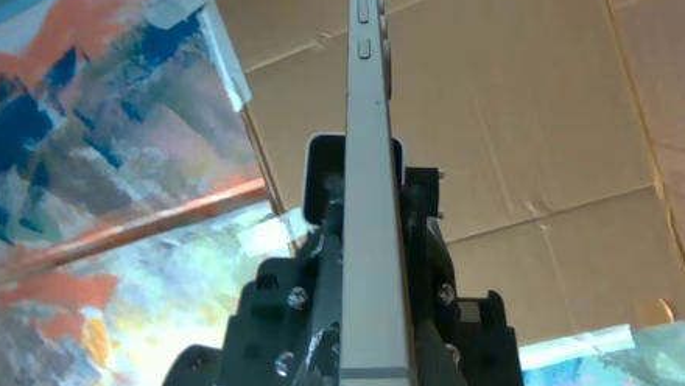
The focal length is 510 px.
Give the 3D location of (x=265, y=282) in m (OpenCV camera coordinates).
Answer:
(-0.028, 0.033, 0.188)

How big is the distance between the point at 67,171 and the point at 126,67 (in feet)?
0.859

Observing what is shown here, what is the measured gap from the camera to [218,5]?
885mm

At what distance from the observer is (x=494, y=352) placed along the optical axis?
0.587 ft

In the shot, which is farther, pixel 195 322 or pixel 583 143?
pixel 195 322

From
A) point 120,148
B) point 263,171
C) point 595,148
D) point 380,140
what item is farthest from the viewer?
point 120,148

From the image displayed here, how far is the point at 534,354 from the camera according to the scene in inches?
33.41

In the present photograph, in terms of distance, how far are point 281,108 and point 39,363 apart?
84.2 cm

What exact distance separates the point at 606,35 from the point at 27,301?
1264mm

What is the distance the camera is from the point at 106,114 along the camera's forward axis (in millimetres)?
996

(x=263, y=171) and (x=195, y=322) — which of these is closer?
(x=263, y=171)

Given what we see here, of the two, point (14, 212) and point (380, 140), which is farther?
point (14, 212)

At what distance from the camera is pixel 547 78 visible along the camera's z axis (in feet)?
2.480

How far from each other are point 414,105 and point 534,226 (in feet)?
0.911

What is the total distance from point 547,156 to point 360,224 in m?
0.767

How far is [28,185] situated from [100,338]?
35.9cm

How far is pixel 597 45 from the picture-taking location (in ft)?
2.383

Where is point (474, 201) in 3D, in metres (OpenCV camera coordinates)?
(0.218, 0.014, 0.828)

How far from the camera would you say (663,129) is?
2.138 ft

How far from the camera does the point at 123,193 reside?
1020 mm

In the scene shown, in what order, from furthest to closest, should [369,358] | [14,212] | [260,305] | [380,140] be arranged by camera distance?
[14,212], [260,305], [380,140], [369,358]

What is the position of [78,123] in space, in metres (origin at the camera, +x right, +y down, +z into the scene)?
(-0.526, -0.139, 1.019)

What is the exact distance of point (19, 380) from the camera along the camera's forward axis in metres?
1.207
